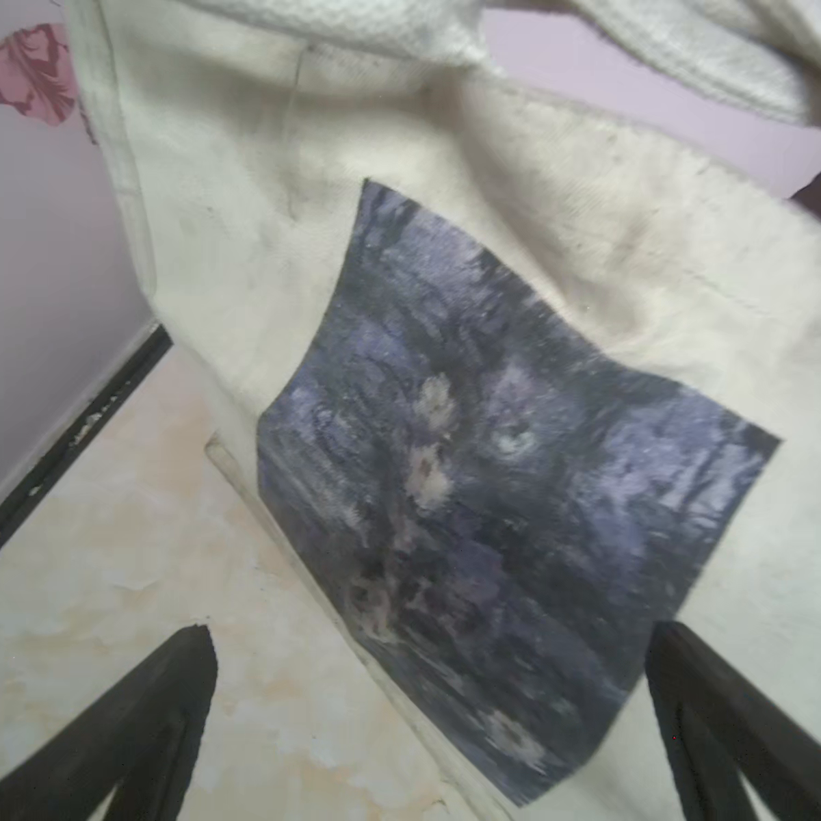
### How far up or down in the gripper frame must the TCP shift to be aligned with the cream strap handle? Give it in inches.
Approximately 4.2 in up.

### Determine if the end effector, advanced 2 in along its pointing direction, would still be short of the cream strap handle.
Yes.

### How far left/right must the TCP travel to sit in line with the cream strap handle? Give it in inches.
3.8 in to the right or so.

